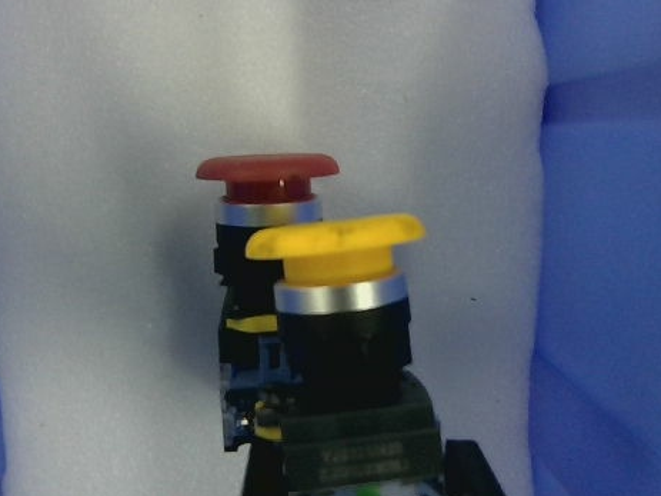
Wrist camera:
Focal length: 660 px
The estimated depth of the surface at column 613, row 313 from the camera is 17.6 centimetres.
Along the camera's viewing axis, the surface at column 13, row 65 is 19.8 centimetres out.
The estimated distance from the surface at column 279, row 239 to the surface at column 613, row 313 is 9.5 centimetres.
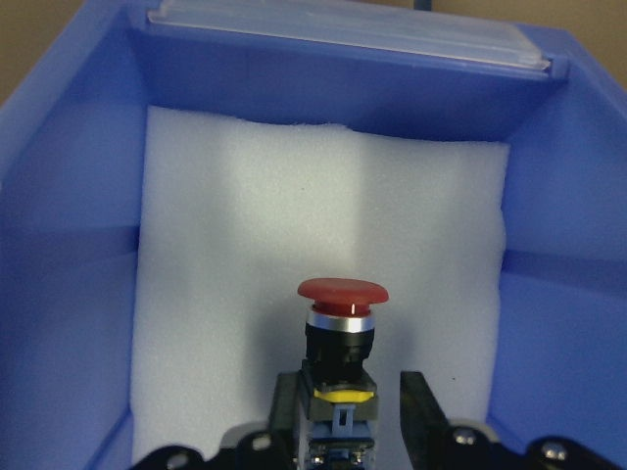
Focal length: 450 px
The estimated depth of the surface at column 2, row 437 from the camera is 10.7 centimetres.
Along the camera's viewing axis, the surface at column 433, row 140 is 22.8 centimetres out.
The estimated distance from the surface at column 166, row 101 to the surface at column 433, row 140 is 13.0 centimetres.
